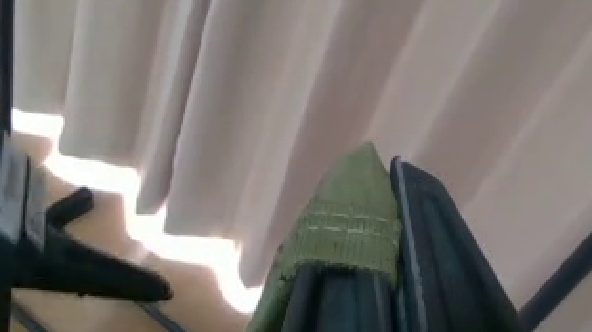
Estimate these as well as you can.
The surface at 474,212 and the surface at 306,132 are 10 inches apart.
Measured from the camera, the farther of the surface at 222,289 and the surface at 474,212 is the surface at 222,289.
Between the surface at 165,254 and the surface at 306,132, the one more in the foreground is the surface at 306,132.
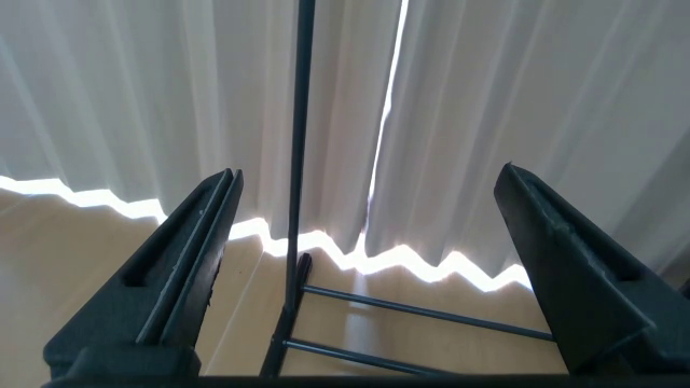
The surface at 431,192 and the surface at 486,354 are 16 inches apart.
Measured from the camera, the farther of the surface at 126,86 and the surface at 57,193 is the surface at 57,193.
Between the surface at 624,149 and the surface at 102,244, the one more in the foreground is the surface at 624,149.
